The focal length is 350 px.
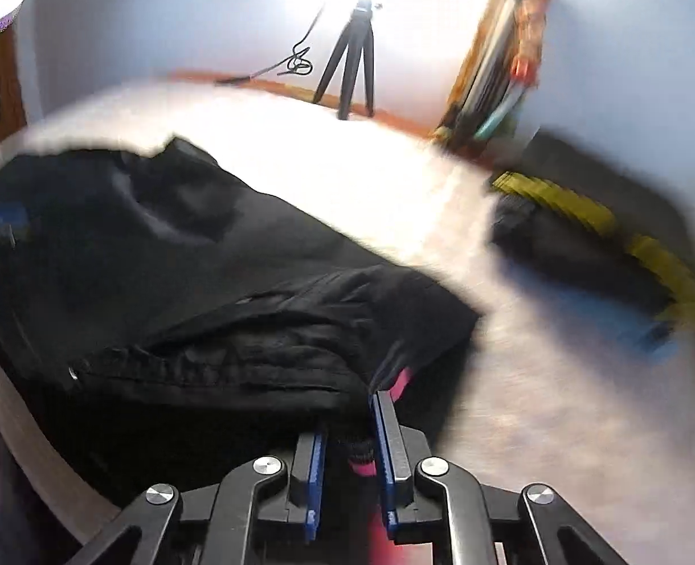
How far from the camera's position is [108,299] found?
0.189m

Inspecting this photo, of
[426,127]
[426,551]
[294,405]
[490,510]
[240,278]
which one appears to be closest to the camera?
[490,510]

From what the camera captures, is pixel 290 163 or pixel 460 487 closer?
pixel 460 487

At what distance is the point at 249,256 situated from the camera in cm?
23.3

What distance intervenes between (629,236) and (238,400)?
31.5 cm

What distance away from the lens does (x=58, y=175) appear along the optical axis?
27.4 centimetres

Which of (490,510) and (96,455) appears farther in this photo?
(96,455)

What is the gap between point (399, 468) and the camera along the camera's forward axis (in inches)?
2.95

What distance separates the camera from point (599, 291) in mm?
252

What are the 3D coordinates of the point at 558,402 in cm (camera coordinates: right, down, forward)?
(15.9, 8.7, 21.8)

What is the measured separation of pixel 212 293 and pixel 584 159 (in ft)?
1.360

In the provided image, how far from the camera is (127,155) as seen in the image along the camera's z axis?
12.09 inches

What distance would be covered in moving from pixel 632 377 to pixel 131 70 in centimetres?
123.0

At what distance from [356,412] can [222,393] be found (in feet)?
0.153

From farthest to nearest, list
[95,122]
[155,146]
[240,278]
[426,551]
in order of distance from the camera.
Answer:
[95,122] > [155,146] > [240,278] > [426,551]

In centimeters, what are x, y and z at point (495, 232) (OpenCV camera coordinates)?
(13.5, -4.7, 29.8)

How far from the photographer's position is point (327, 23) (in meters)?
0.452

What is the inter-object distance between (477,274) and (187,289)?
0.232 metres

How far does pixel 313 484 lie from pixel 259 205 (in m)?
0.231

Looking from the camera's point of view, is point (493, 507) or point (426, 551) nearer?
point (493, 507)

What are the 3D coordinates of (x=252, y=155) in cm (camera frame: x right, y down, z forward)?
(-10.4, -14.2, 36.0)

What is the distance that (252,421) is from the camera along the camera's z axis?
0.108 m

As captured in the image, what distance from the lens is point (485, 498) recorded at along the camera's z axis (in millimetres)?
67
